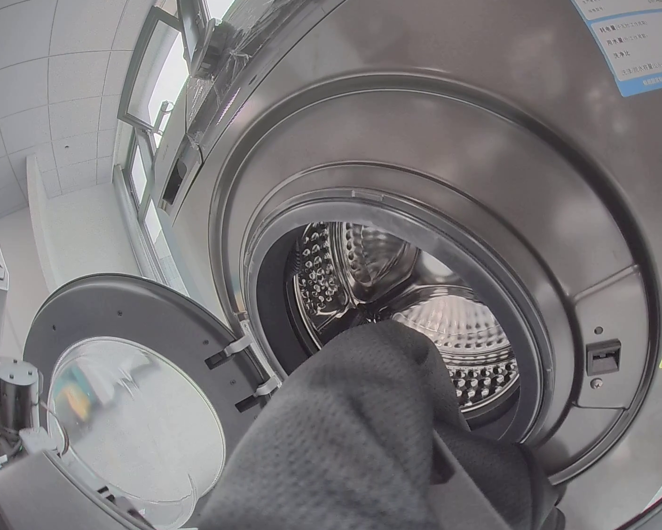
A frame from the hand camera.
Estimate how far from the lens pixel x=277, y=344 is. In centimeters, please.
32.7
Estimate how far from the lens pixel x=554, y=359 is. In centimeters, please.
10.5
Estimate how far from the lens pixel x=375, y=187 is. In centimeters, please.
14.6
